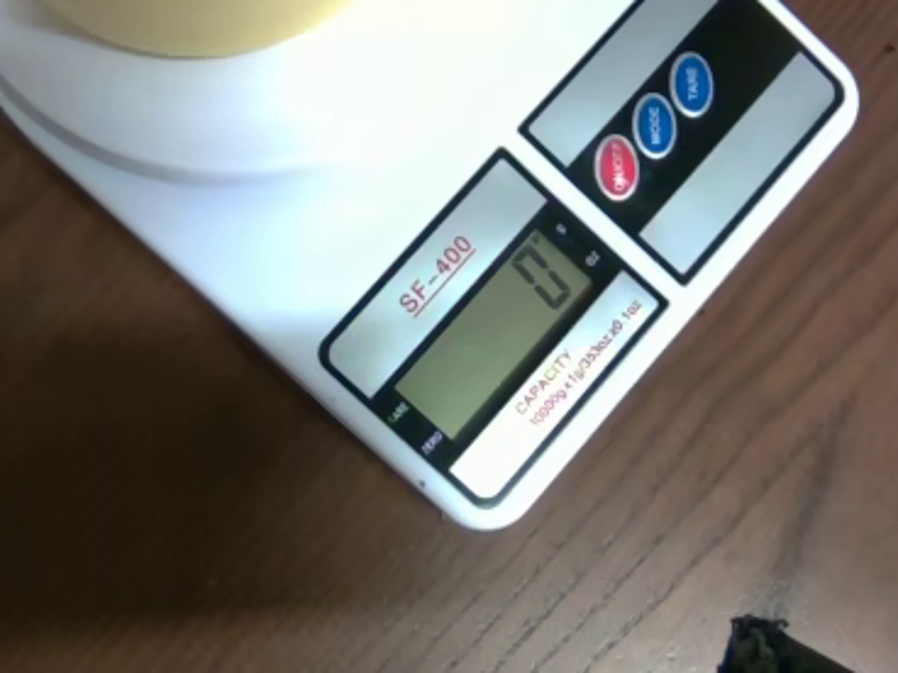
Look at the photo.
Split the photo with one vertical cut so the display and the blue TARE button @ x=694, y=74 land in different parts: is the display in the left or right part?
Left
If a strip of tape covers one side edge of the picture far enough to hide the display but not the blue TARE button @ x=694, y=74, which edge is it on: right or left?
Left
